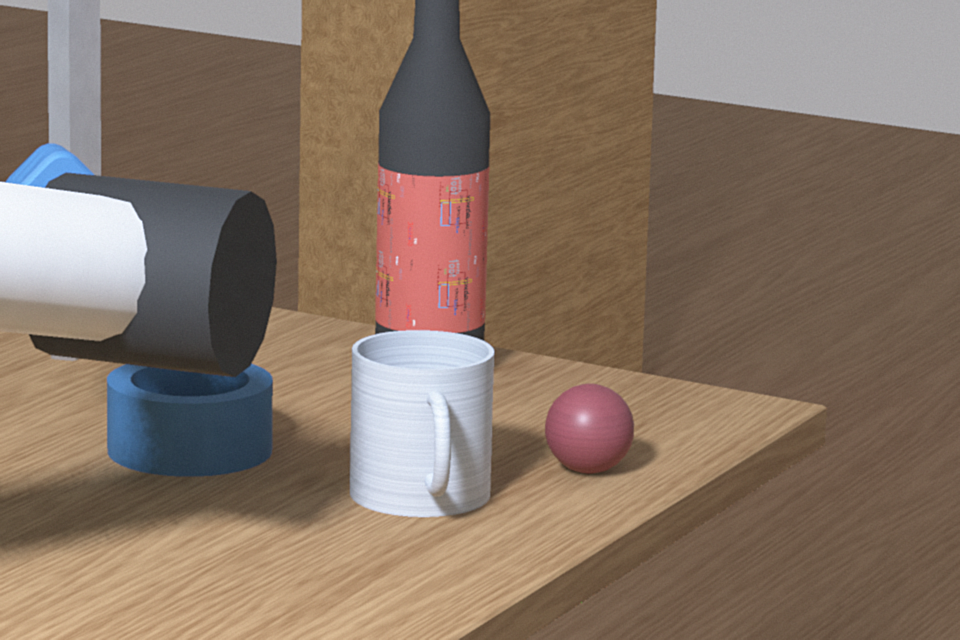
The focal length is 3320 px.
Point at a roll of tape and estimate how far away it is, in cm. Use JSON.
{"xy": [189, 420], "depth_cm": 207.1}
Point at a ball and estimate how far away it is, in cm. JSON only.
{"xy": [589, 428], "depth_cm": 207.6}
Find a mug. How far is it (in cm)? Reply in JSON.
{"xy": [421, 423], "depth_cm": 200.2}
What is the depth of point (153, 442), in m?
2.078
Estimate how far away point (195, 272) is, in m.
1.803
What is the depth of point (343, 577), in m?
1.913
